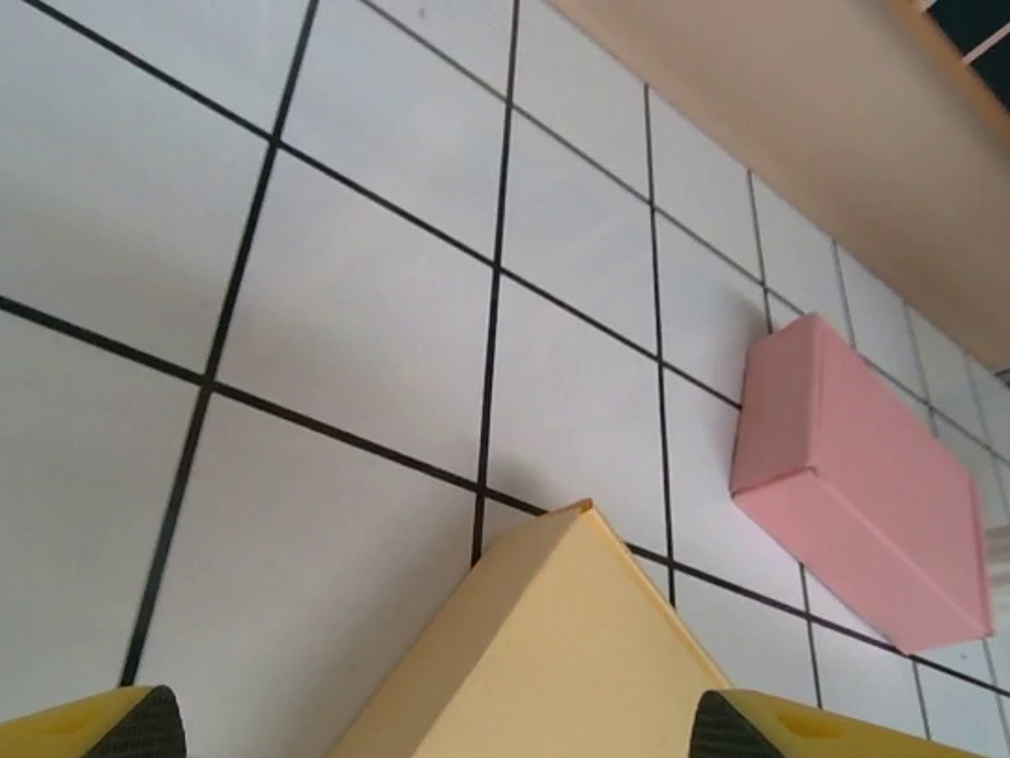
What's the depth to the yellow box at (524, 693)? Measure in inches. 7.5 inches
wondering how long the pink box at (859, 476) is
Measure in inches. 6.7 inches
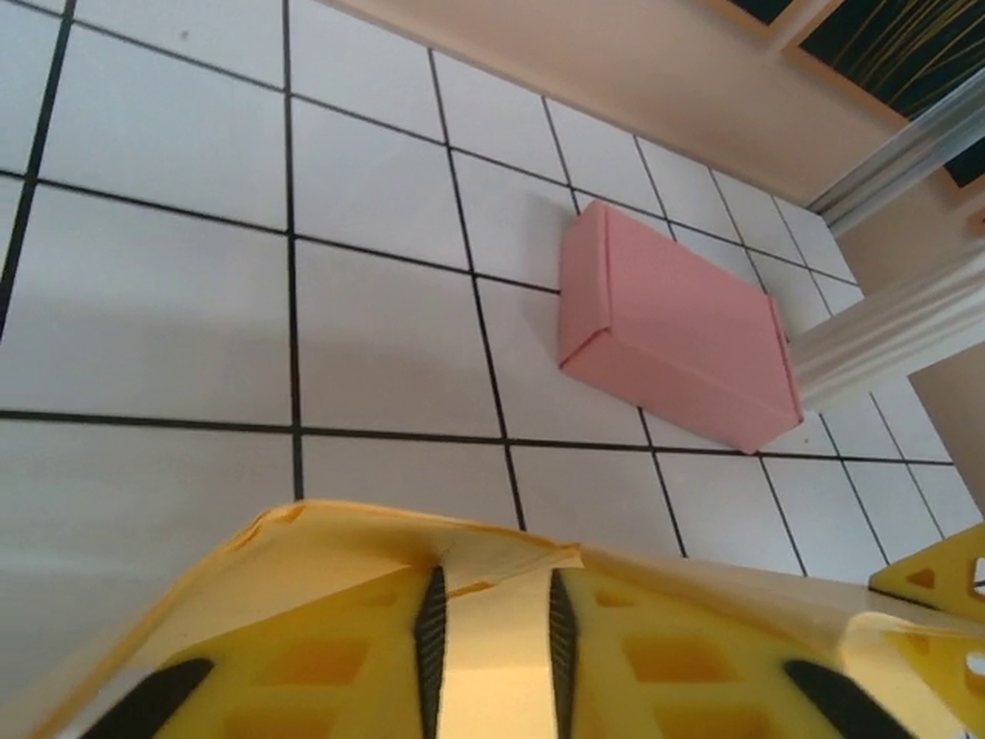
What's the depth to the closed pink box? Measure in inches. 13.2 inches
wondering how long the closed pink box is
Measure in inches. 6.5 inches
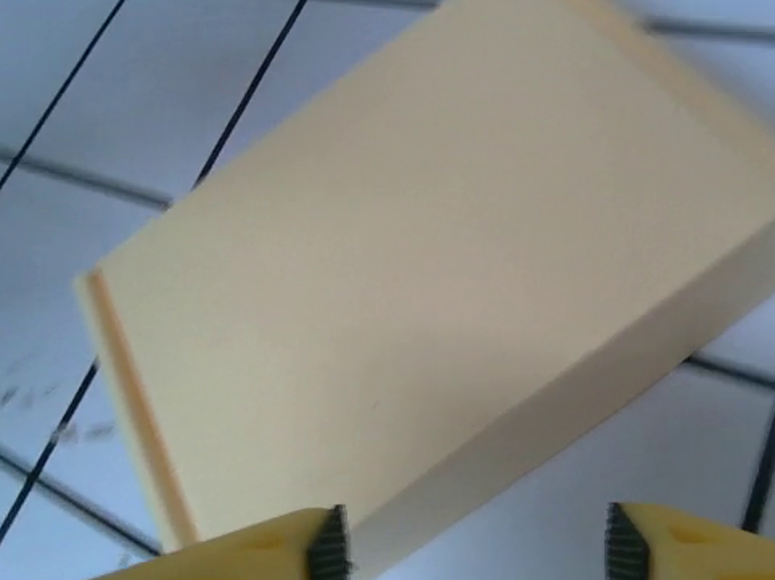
What's the depth to the yellow box? Measure in inches. 5.5 inches
